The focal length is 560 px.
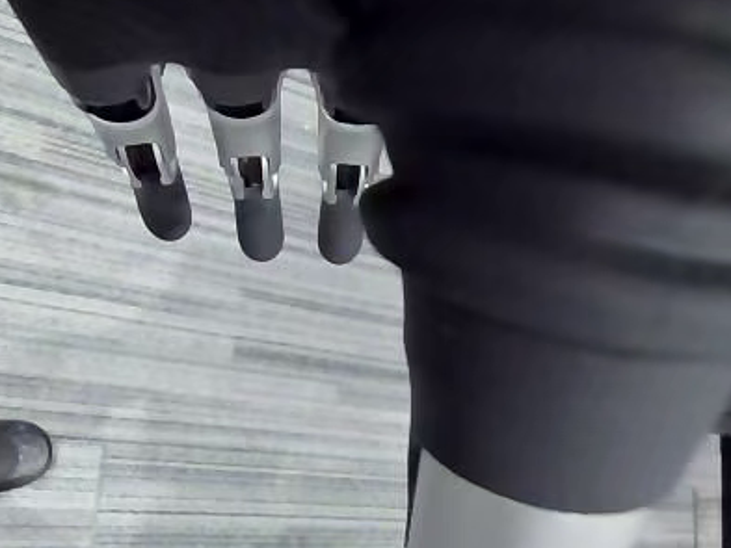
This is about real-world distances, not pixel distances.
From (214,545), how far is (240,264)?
1.047 feet

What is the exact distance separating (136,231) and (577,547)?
2.072ft

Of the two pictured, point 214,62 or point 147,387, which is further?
point 147,387

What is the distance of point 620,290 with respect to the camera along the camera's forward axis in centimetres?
4.8

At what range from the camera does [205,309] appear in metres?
0.638

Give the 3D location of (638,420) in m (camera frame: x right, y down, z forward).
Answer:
(0.026, 0.014, 0.052)

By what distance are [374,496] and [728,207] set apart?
0.702m

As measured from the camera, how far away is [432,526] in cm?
6.5

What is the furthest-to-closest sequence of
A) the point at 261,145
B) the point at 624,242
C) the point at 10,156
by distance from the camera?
the point at 10,156
the point at 261,145
the point at 624,242

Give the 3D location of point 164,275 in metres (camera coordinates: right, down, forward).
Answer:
(-0.224, 0.004, 0.624)

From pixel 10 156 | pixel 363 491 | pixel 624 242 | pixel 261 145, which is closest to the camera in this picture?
pixel 624 242

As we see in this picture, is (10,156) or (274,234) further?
(10,156)

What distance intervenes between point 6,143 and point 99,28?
0.603m

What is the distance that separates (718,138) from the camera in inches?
1.78

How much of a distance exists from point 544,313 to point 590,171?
12mm

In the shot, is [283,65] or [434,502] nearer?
[434,502]

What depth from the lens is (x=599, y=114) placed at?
1.79 inches

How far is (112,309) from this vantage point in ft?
1.941

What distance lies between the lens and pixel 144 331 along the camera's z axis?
0.601 meters

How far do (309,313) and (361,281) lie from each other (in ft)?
0.292

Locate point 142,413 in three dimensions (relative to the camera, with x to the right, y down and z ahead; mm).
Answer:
(-238, 149, 581)

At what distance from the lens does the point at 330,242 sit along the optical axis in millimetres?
180

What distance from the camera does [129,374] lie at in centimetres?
58.4
